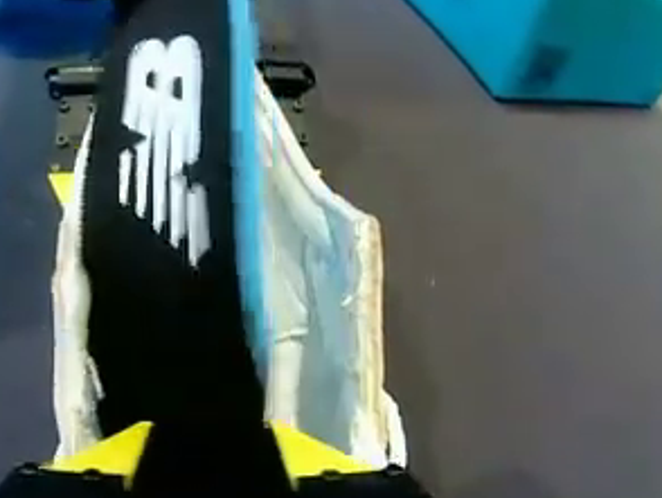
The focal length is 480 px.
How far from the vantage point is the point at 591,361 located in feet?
0.821

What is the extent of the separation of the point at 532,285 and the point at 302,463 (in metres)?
0.217

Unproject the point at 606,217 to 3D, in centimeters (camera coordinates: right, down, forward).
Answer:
(21.9, -2.4, 32.6)

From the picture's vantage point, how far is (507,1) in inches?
12.61

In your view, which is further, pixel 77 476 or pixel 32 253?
pixel 32 253

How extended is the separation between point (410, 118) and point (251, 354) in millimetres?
257

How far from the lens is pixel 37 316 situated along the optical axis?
0.188 m

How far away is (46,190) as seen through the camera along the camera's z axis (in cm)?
22.6

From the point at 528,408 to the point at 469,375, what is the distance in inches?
1.58

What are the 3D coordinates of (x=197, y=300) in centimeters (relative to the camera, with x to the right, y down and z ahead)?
(-3.1, 1.2, 10.8)

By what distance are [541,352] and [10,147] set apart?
335mm

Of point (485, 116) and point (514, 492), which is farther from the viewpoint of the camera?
point (485, 116)

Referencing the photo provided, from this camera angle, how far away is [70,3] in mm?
335

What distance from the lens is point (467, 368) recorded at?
22.9 cm

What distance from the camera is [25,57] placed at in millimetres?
284

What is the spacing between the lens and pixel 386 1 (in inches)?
16.93

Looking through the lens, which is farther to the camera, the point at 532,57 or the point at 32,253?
the point at 532,57
